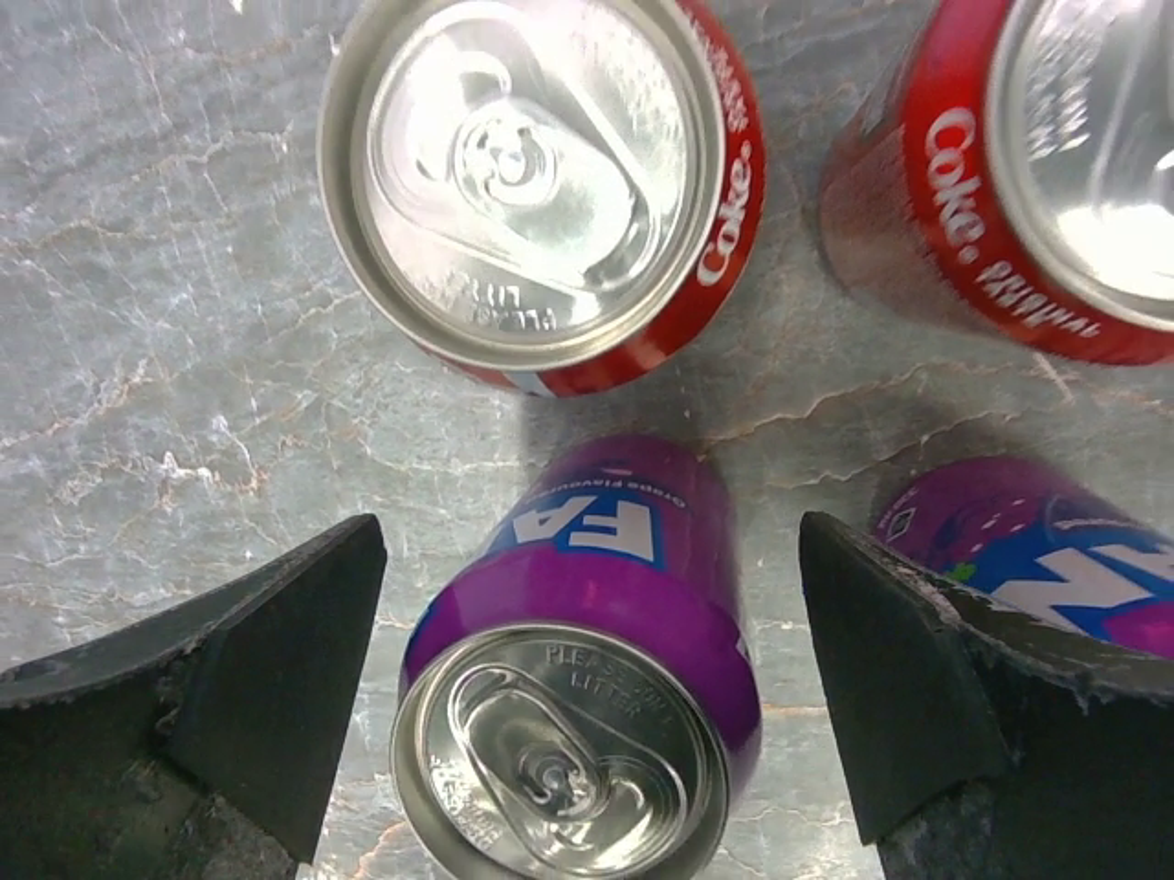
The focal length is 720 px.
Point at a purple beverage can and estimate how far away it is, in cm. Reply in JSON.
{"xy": [576, 737], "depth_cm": 10.9}
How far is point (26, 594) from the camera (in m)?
0.264
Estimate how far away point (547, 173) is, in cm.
9.1
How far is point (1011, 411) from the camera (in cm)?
19.6
